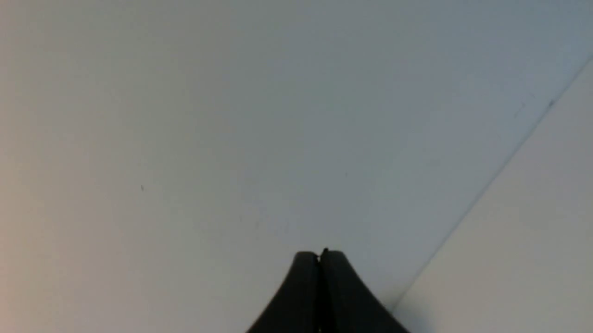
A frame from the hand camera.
The estimated depth of point (290, 214) from the camera is 55.9 cm.
The depth of point (321, 266) is 10.5 cm.
Comparing point (451, 40) with point (69, 317), the object at greater depth is point (69, 317).
As far as I can tell, point (390, 78) is 50.8 cm from the camera.
Seen from the camera, point (328, 121) lies at a depth of 52.4 cm.
